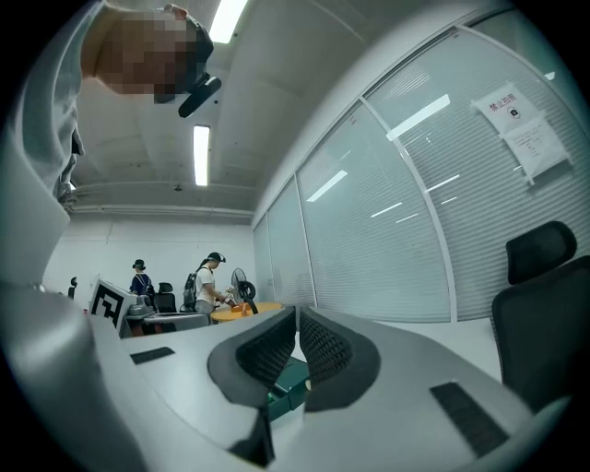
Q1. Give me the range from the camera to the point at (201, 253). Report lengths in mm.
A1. I'd estimate 3132 millimetres.

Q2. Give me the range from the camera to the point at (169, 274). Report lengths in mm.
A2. I'd estimate 2624 millimetres.

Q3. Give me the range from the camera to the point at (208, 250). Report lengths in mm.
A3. I'd estimate 3243 millimetres.

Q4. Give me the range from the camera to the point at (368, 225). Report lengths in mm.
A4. I'd estimate 920 millimetres.

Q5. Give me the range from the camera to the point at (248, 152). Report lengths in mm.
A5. I'd estimate 2696 millimetres.

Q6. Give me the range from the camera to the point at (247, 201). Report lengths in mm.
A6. I'd estimate 3906 millimetres.

